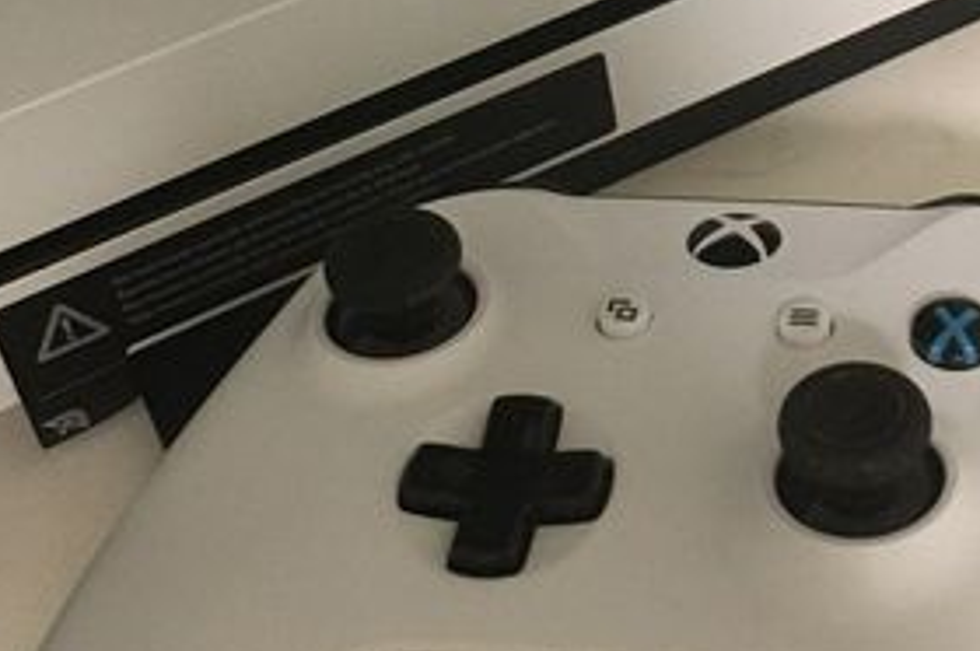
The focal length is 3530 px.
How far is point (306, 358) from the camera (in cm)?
40.8
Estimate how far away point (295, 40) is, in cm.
43.0
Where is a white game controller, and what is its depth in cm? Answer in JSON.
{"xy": [719, 593], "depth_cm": 37.9}
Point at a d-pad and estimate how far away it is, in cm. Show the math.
Pixel: (505, 488)
Opposite edges: (414, 516), (614, 460)
Apparent span = √((614 − 414)² + (516 − 460)²) = 208 px
Actual span ≈ 2.3 cm
Distance = focal length × actual span ÷ apparent span = 3530 × 2.3 ÷ 208 = 39.0 cm
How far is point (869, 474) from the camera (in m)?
0.375
